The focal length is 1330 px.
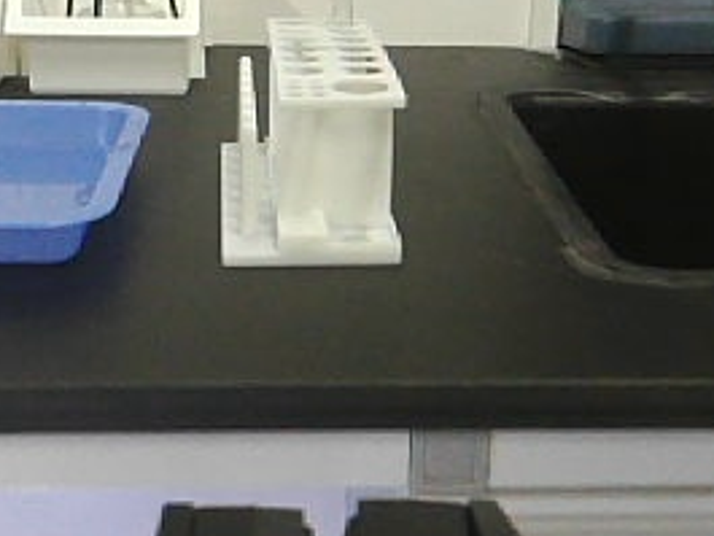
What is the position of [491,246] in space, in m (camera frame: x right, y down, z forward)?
(0.078, -0.012, 0.772)

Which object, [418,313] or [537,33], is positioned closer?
[418,313]

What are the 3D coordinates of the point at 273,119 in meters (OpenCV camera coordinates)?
(-0.048, -0.085, 0.762)

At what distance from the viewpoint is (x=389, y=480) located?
64.3cm

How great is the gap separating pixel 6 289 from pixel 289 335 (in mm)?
159

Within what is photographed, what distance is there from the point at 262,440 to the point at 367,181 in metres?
0.20

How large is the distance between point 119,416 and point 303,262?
0.566 ft

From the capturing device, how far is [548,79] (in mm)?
1182

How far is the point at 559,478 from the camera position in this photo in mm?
646

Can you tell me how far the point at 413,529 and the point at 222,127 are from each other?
2.963 feet

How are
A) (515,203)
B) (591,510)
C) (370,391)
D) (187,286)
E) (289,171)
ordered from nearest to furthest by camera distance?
(370,391) < (591,510) < (187,286) < (289,171) < (515,203)

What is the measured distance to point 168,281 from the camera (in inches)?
28.03

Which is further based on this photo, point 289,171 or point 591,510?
point 289,171

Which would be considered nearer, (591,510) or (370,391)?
(370,391)

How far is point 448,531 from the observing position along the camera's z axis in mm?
117

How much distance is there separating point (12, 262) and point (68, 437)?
0.16m

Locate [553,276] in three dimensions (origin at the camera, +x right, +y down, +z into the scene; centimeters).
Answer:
(10.7, 0.5, 73.0)

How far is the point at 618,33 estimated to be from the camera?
3.973 feet

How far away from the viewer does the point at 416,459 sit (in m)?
0.64

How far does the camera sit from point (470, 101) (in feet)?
3.62

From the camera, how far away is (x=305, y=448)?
0.62 meters

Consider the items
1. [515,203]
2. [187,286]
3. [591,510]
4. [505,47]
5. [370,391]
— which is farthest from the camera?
[505,47]

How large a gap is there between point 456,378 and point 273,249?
0.561 ft
